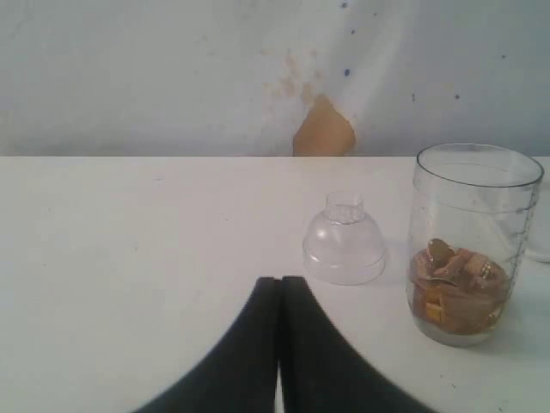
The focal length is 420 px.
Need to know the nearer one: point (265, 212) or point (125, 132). Point (265, 212)
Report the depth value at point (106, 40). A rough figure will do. 64 centimetres
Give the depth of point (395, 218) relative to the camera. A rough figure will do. 49 centimetres
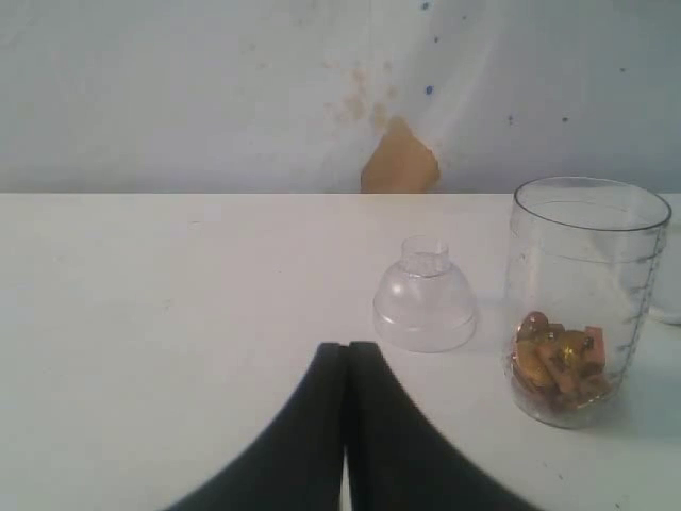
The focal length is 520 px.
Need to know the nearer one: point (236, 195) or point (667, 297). Point (667, 297)
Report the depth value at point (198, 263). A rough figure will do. 47 centimetres
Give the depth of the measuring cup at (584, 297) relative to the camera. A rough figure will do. 25 centimetres
